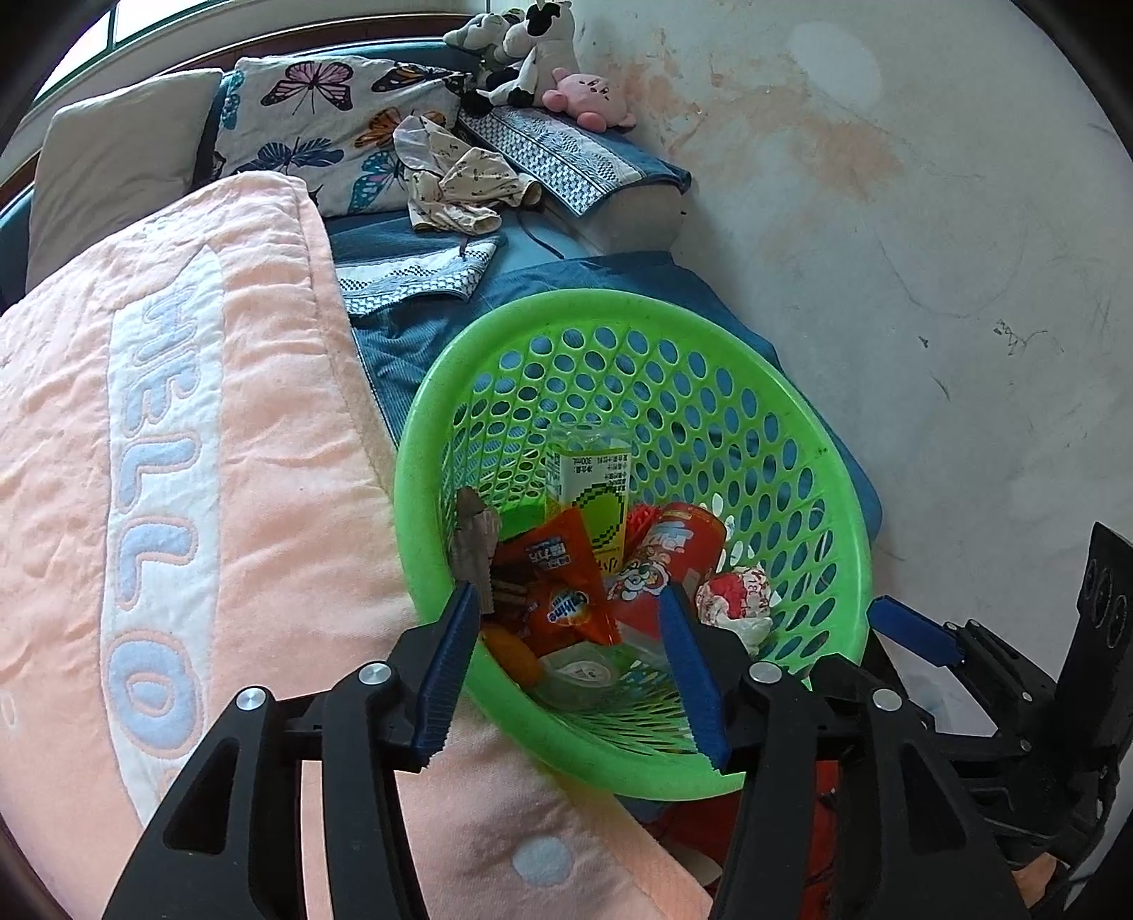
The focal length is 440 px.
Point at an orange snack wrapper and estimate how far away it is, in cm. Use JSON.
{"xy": [562, 579], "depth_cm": 26.7}
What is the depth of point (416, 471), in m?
0.151
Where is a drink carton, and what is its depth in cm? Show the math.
Pixel: (595, 495)
Opposite edges: (545, 496), (628, 502)
Apparent span = sqrt((628 - 545)^2 + (502 - 496)^2) = 83 px
True span: about 5.9 cm
Depth = focal length * true span / apparent span = 440 * 5.9 / 83 = 31.3 cm
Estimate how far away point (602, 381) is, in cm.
29.4
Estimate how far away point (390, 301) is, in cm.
59.5
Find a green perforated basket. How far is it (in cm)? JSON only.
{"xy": [836, 495], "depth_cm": 24.8}
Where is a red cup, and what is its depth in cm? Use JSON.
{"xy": [665, 558], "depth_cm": 29.2}
